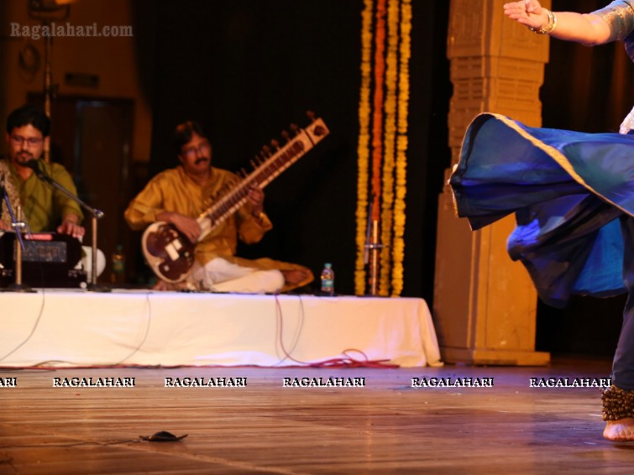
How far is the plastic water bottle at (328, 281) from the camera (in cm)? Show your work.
Endpoints: (327, 262), (327, 295)
Actual size: about 16.8 cm
Size in pixels = 295 - 262 = 33 px
Focal length: about 2540 px
Depth = focal length * actual size / size in pixels = 2540 * 16.8 / 33 = 1293.1 cm
